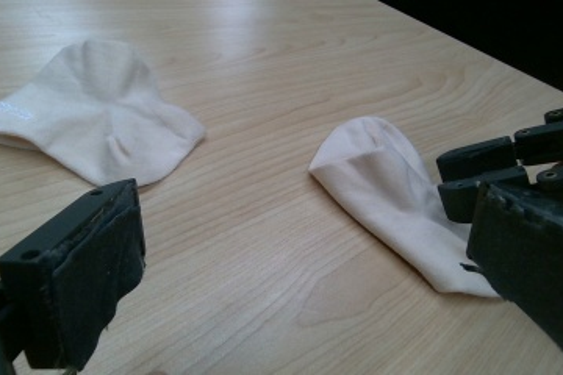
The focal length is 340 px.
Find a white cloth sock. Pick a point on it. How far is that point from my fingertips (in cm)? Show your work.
Where the fingertips would meet: pixel (299, 210), depth ≈ 11.4 cm
White cloth sock: pixel (368, 167), depth ≈ 19.1 cm
Ahead = object depth - fingertip depth = 19.1 - 11.4 = 7.7 cm
Right of the fingertips ≈ 4.5 cm
Down from the fingertips ≈ -1.9 cm
Straight-line distance = √(ahead² + right² + down²) = √(7.7² + 4.5² + (-1.9)²) = 9.1 cm
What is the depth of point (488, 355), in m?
0.144
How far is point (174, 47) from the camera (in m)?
0.291
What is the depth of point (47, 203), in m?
0.154
